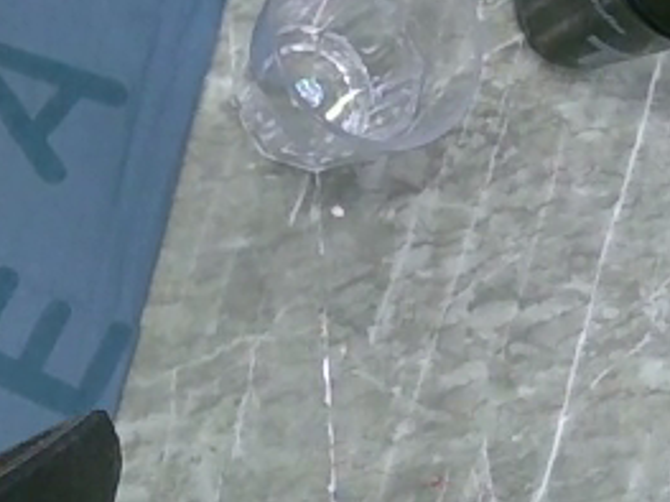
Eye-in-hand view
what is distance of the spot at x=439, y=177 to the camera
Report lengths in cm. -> That's 47.1 centimeters.
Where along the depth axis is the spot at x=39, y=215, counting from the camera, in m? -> Somewhere near 0.403 meters.
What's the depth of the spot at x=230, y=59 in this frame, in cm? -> Somewhere near 44.2 centimeters.
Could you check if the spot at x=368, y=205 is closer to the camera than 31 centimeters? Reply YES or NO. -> NO
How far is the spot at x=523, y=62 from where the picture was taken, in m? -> Depth: 0.493 meters.
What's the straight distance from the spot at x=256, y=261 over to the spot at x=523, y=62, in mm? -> They're about 170 millimeters apart.
